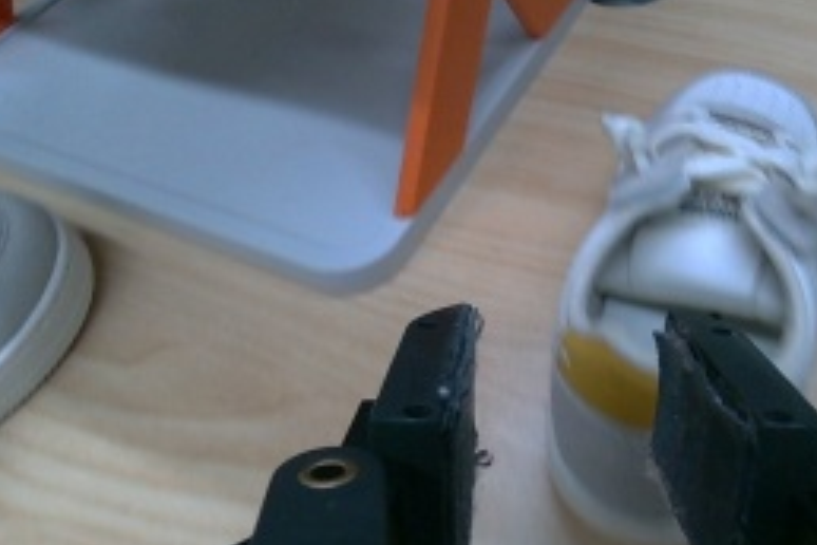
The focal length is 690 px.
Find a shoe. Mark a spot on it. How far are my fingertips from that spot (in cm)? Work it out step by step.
Where the fingertips would meet: pixel (566, 382), depth: about 11.2 cm
Shoe: pixel (742, 255), depth: about 15.7 cm
Forward = object depth - fingertip depth = 15.7 - 11.2 = 4.5 cm
Right of the fingertips: about 4.4 cm
Down from the fingertips: about -2.6 cm
Distance = sqrt(forward^2 + right^2 + down^2) = sqrt(4.5^2 + 4.4^2 + (-2.6)^2) = 6.8 cm
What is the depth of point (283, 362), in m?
0.218
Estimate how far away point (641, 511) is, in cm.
16.1
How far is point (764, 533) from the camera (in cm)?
7.7
